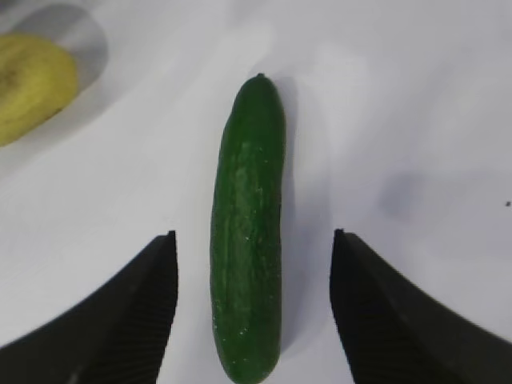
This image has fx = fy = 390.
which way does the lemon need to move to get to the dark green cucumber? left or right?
right
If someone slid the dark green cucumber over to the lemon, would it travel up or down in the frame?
up
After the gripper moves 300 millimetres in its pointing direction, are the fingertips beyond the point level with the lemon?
yes
